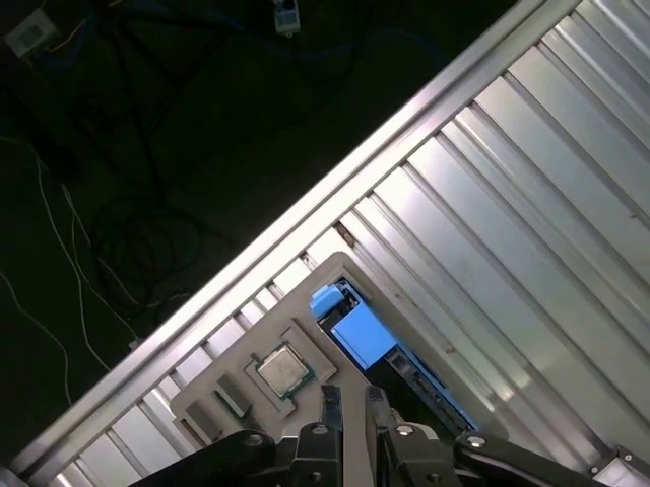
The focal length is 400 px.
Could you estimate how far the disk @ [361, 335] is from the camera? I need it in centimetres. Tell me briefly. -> Depth: 19.4cm.
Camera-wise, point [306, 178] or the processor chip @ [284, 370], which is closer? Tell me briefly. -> The processor chip @ [284, 370] is in front.
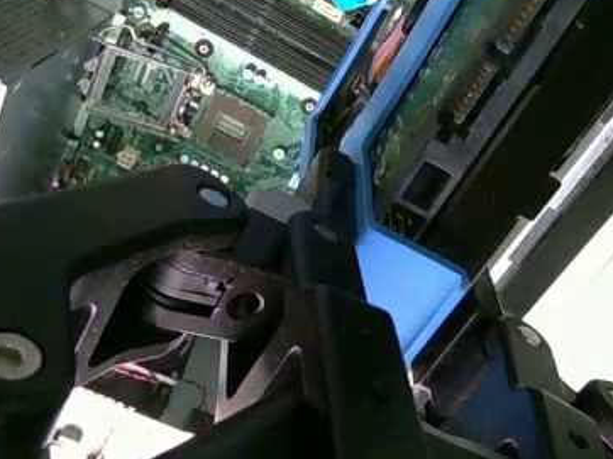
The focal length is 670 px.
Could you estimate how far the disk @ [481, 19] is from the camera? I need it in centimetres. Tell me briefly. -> Depth: 13.1cm.
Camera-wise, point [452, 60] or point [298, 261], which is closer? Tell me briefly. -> Point [298, 261] is in front.
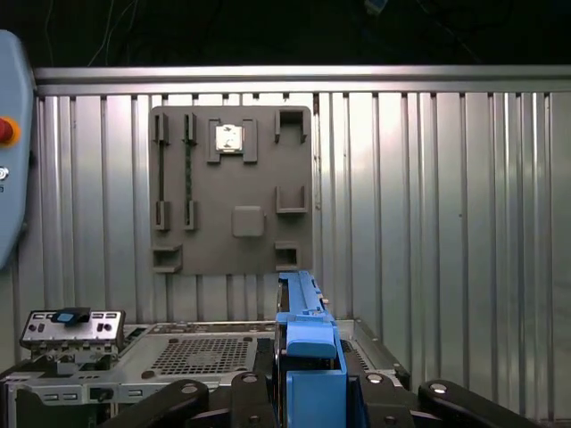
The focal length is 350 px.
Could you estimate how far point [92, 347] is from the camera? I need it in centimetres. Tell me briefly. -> Depth: 33.3cm.
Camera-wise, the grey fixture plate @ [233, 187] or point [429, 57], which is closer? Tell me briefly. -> The grey fixture plate @ [233, 187] is in front.
